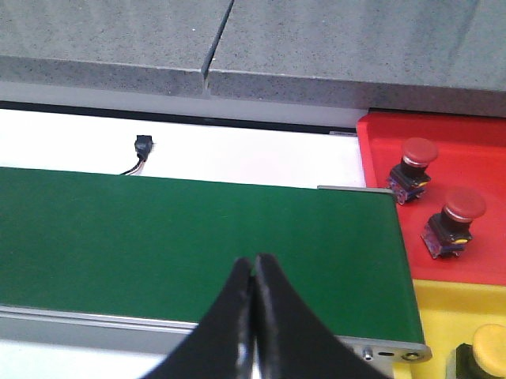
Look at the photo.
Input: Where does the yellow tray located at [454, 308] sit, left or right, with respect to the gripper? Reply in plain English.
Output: right
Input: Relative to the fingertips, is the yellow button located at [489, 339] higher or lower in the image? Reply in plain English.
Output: In the image, the yellow button located at [489, 339] appears lower than the fingertips.
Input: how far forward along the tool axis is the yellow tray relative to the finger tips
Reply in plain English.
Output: 0.209 meters from the fingertips.
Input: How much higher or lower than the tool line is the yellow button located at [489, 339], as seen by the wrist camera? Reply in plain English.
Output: Looks like 0.136 meters down.
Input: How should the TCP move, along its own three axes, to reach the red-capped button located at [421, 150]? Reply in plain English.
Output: Move 0.177 meters right, 0.046 meters down and 0.308 meters forward.
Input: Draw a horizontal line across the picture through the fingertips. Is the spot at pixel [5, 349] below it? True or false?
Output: True.
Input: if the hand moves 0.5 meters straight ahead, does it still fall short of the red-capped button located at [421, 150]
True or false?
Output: false
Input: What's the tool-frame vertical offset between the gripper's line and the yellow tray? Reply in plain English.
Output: That's 0.173 meters down, gripper frame.
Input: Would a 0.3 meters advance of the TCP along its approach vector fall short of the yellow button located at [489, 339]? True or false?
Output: false
